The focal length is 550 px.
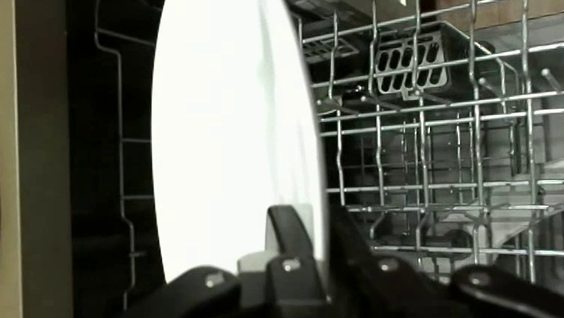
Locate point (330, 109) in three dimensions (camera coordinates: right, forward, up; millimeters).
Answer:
(49, 583, 50)

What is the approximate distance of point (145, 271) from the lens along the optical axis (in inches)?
20.74

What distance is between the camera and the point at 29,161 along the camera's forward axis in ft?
1.116

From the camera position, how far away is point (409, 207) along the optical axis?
52.9cm

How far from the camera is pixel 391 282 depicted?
12.6cm

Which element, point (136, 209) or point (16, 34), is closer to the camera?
point (16, 34)

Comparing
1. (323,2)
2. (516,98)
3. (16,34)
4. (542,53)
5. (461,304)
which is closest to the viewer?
(461,304)

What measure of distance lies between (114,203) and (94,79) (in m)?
0.117

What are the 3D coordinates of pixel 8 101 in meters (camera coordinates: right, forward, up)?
(-0.176, 0.339, 0.038)

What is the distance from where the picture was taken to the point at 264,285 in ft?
0.404

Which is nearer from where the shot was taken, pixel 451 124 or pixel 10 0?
pixel 10 0

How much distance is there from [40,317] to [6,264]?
1.63 inches

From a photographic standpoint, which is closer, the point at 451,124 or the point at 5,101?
the point at 5,101

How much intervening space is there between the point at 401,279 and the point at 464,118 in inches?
15.91

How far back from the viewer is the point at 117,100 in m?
0.523

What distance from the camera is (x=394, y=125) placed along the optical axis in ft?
1.766

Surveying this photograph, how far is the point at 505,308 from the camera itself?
121mm

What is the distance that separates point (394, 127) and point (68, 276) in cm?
32.4

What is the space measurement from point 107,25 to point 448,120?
323 mm

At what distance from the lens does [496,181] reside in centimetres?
52.3

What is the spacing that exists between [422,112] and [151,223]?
0.282m

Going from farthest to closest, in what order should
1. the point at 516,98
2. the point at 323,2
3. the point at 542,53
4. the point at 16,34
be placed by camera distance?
the point at 542,53 > the point at 323,2 > the point at 516,98 > the point at 16,34

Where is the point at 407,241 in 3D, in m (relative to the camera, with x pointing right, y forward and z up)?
(0.112, 0.515, -0.076)
